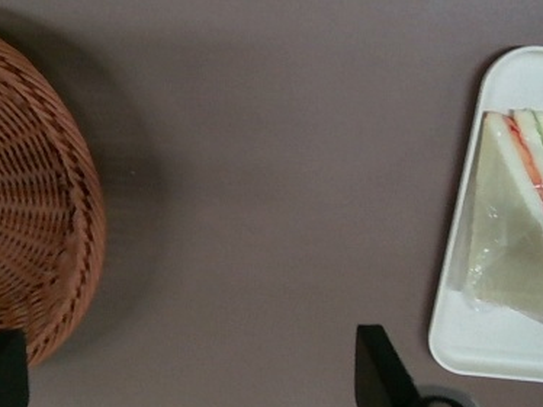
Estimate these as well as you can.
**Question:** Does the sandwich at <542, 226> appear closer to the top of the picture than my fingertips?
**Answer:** yes

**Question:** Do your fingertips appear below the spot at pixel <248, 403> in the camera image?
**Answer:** no

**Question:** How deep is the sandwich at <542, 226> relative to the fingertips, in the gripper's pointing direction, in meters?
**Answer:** 0.198 m

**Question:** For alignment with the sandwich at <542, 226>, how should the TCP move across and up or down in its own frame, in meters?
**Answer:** right: 0.191 m / down: 0.034 m

